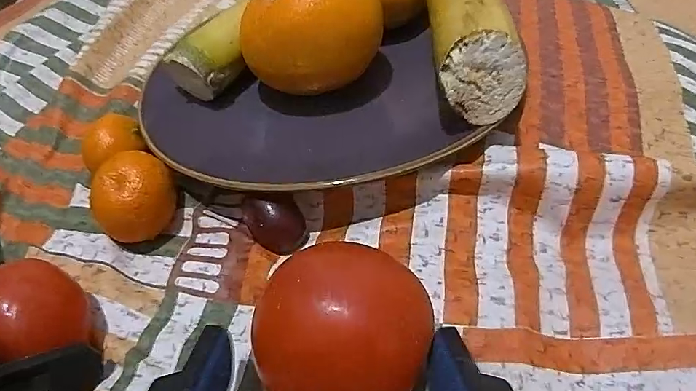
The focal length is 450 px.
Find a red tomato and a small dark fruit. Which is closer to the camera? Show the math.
Red tomato: at (30, 307), depth ≈ 12.1 cm
Small dark fruit: at (279, 220), depth ≈ 16.0 cm
Compare the depths: 12.1 < 16.0
Closer: red tomato
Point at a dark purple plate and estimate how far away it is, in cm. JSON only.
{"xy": [282, 140], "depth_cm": 19.2}
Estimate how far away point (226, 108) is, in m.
0.215
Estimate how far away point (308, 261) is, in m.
0.111
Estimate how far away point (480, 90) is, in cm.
15.0
